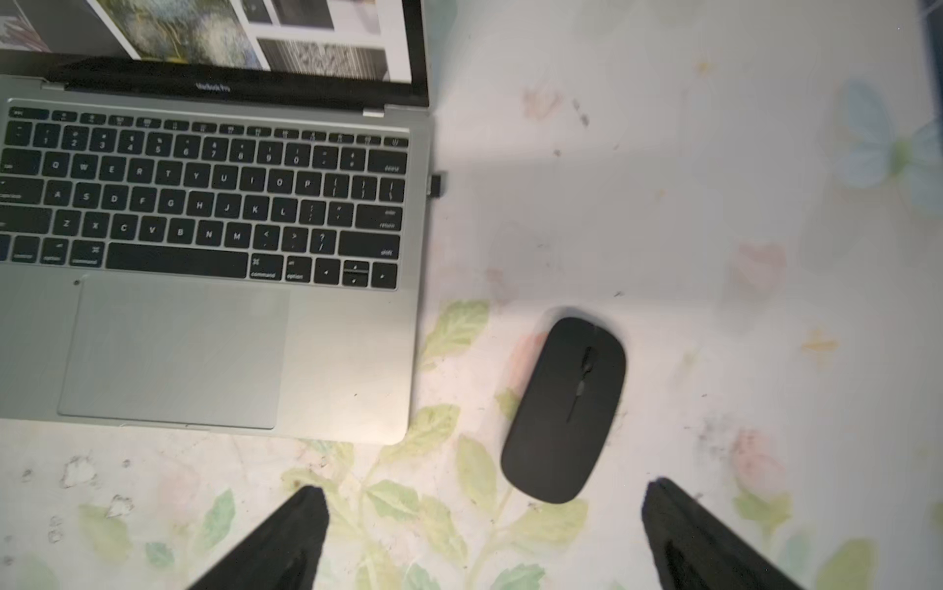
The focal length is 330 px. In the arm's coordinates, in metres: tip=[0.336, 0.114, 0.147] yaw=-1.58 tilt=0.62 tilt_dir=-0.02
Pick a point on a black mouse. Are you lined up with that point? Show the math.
Black mouse: at (564, 408)
Going straight down, the gripper lands at: (474, 415)
Error right in the picture ≈ 0.057 m
Error up in the picture ≈ 0.008 m
Picture right, in the arm's axes = (cos(yaw), sin(yaw)) = (cos(-1.58), sin(-1.58)) = (-0.009, -1.000)
Picture up, in the arm's axes = (-sin(yaw), cos(yaw)) = (1.000, -0.009)
Move = error right × picture right + error up × picture up = 0.057 × (-0.009, -1.000) + 0.008 × (1.000, -0.009) = (0.007, -0.057) m
New position = tip + move = (0.336, 0.114) + (0.007, -0.057) = (0.343, 0.057) m
Length of the move = √(0.007² + (-0.057)²) = 0.057 m
Lined up (within 0.02 m)? 0.057 ≥ 0.02, so no
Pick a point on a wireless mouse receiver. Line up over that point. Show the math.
Wireless mouse receiver: at (437, 185)
Going straight down, the gripper lands at: (474, 415)
Error right in the picture ≈ -0.028 m
Error up in the picture ≈ 0.151 m
Picture right, in the arm's axes = (cos(yaw), sin(yaw)) = (cos(-1.58), sin(-1.58)) = (-0.009, -1.000)
Picture up, in the arm's axes = (-sin(yaw), cos(yaw)) = (1.000, -0.009)
Move = error right × picture right + error up × picture up = -0.028 × (-0.009, -1.000) + 0.151 × (1.000, -0.009) = (0.151, 0.027) m
New position = tip + move = (0.336, 0.114) + (0.151, 0.027) = (0.487, 0.141) m
Length of the move = √(0.151² + 0.027²) = 0.153 m
Lined up before the move (within 0.02 m)? 0.153 ≥ 0.02, so no
